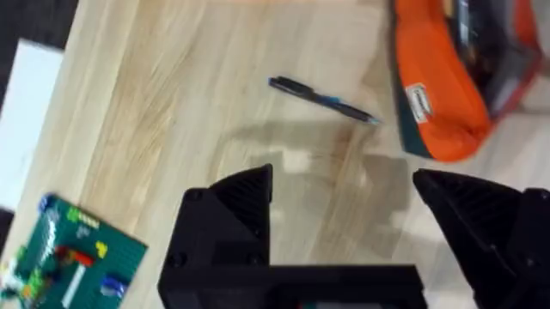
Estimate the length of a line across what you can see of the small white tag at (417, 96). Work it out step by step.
Actual size ≈ 4.1 cm
Edges: (413, 84), (425, 121)
Size in the image = √((425 - 413)² + (121 - 84)²) = 39 px
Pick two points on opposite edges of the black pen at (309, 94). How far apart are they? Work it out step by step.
Actual size ≈ 14.3 cm
Edges: (270, 79), (380, 121)
Size in the image = √((380 - 270)² + (121 - 79)²) = 118 px
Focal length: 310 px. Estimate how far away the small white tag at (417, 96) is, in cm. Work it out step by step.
Distance from the camera = focal length × actual size / size in the image = 310 × 4.1 / 39 = 32.6 cm
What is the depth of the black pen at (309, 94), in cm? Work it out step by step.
Distance from the camera = focal length × actual size / size in the image = 310 × 14.3 / 118 = 37.6 cm
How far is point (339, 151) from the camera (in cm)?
38.3
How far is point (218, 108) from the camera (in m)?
0.404
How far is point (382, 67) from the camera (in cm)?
37.6
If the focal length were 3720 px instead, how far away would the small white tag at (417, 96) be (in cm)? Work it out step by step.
Distance from the camera = focal length × actual size / size in the image = 3720 × 4.1 / 39 = 391.1 cm
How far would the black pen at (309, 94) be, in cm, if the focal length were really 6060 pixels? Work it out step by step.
Distance from the camera = focal length × actual size / size in the image = 6060 × 14.3 / 118 = 734.4 cm
